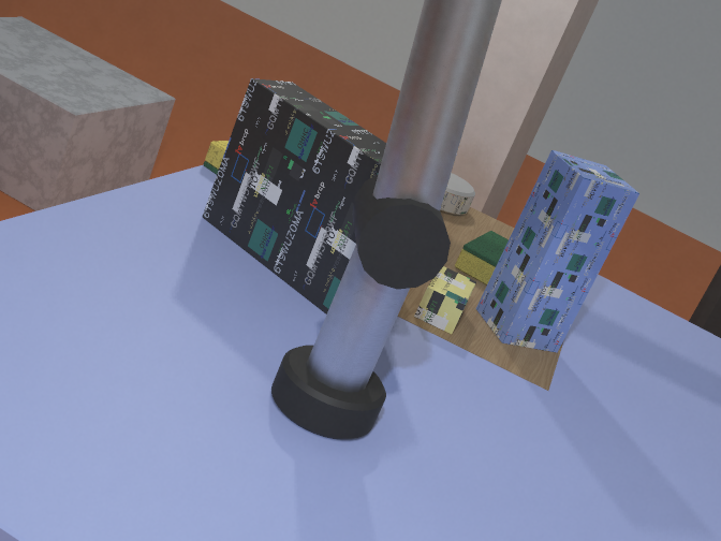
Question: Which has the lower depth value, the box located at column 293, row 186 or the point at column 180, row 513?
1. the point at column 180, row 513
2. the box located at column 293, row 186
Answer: 1. the point at column 180, row 513

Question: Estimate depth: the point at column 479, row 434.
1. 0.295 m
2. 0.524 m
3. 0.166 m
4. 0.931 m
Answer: 4. 0.931 m

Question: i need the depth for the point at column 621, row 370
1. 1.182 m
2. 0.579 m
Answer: 1. 1.182 m

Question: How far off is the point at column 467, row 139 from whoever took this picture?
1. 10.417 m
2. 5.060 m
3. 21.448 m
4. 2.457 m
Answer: 4. 2.457 m

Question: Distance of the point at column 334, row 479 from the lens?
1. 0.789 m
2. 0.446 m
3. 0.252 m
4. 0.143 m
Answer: 1. 0.789 m

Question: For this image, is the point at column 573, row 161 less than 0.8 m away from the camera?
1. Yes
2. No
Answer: 2. No

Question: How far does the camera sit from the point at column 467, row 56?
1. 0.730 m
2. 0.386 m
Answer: 1. 0.730 m

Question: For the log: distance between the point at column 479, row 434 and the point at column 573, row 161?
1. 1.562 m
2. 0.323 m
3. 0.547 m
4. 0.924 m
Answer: 2. 0.323 m

